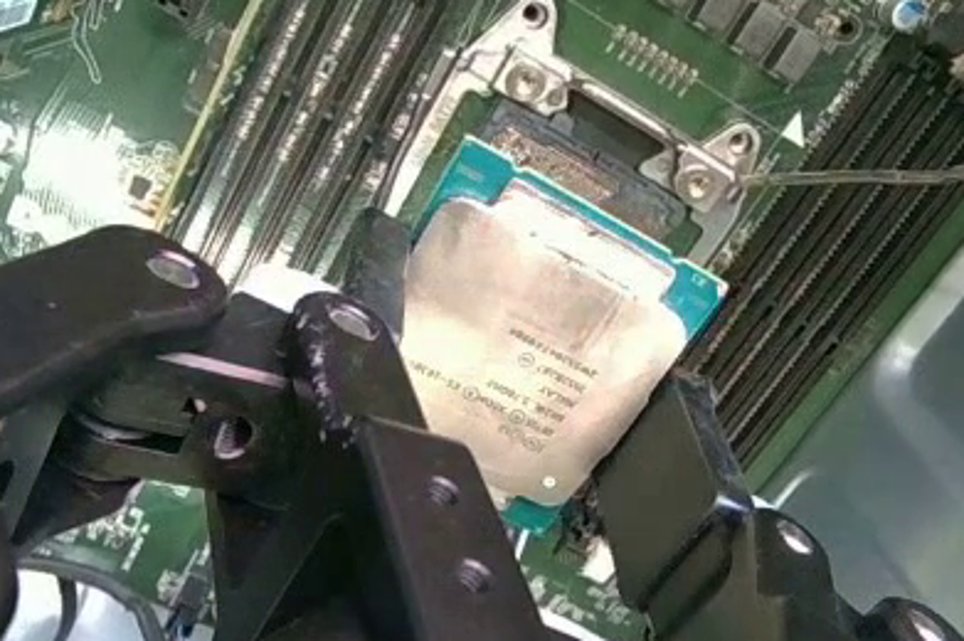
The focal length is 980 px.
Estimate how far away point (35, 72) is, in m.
0.22
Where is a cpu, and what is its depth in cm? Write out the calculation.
Position in the image: (558, 334)
Endpoints: (407, 272), (638, 413)
Apparent size = √((638 − 407)² + (413 − 272)²) = 271 px
Actual size ≈ 4.2 cm
Distance from the camera = focal length × actual size ÷ apparent size = 980 × 4.2 ÷ 271 = 15.2 cm
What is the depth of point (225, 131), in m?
0.22
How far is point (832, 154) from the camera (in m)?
0.23
